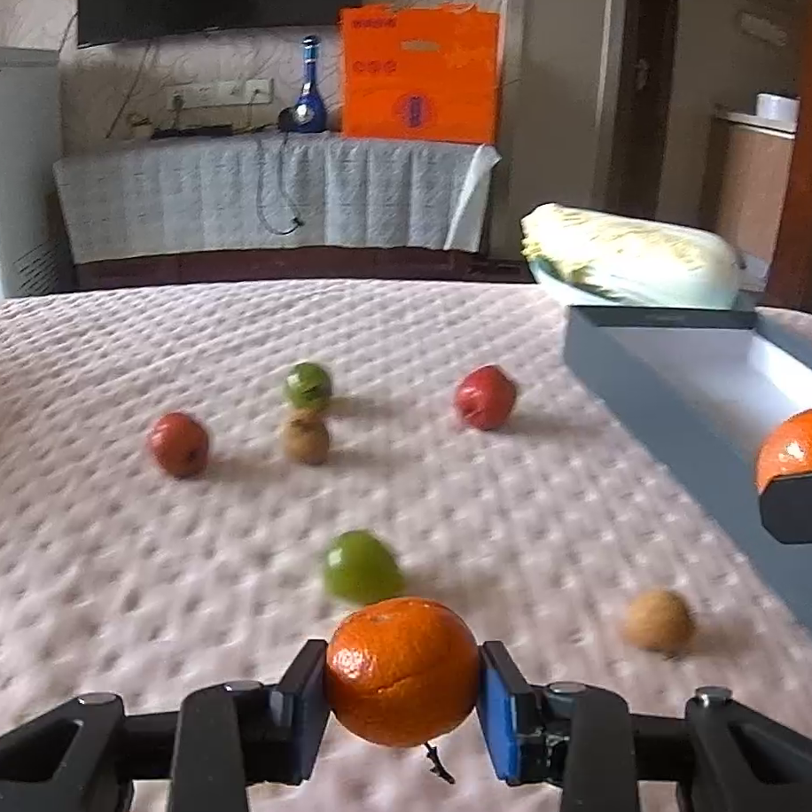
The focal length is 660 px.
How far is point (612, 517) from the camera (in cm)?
29.9
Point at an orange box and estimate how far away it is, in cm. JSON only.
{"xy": [424, 67], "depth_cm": 146.8}
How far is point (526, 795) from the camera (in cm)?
18.0
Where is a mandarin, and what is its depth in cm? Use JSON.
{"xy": [404, 664], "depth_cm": 13.2}
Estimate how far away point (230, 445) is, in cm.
34.0
